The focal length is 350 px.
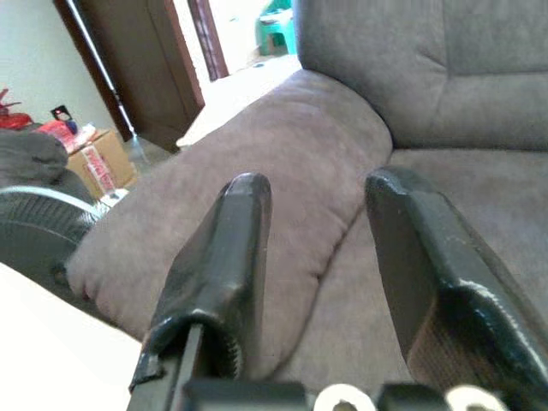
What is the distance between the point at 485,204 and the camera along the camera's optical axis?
455mm

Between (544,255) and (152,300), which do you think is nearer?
(152,300)

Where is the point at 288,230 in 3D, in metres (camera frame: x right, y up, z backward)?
(0.017, -0.038, -0.393)

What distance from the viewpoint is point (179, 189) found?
0.40 metres

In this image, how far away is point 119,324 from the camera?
0.34 metres

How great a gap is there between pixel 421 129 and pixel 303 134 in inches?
9.65

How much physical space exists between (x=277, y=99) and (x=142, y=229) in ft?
1.15

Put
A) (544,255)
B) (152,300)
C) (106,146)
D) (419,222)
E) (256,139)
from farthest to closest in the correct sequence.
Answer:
(106,146), (256,139), (544,255), (152,300), (419,222)

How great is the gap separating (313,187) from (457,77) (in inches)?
13.31

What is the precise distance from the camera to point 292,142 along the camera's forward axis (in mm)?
489

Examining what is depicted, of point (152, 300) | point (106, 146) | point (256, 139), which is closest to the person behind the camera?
point (152, 300)

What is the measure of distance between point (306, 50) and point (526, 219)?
0.49 meters

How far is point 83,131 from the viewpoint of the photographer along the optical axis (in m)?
1.05

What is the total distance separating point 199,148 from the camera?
0.48 metres

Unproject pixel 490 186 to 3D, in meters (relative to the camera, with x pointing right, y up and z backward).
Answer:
(0.306, 0.015, -0.486)

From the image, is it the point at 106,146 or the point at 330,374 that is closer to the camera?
the point at 330,374

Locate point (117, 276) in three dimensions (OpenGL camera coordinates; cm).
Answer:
(-15.5, -7.9, -34.0)

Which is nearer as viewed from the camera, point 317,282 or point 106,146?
point 317,282

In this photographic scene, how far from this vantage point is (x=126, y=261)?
34.3cm

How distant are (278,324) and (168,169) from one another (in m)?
0.24

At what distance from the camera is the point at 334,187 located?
0.47m

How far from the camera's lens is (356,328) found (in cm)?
36.8

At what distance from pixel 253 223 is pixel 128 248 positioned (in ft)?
1.05
